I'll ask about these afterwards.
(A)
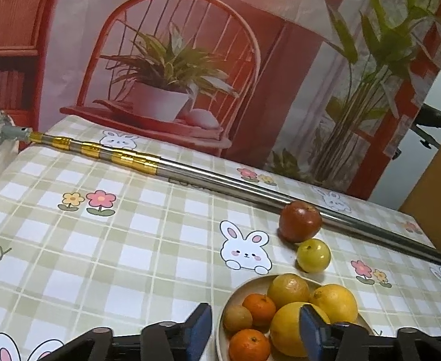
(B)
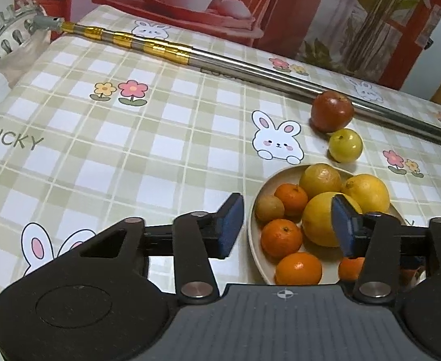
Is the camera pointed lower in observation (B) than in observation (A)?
yes
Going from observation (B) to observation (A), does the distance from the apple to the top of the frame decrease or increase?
increase
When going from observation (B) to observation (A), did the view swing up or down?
up
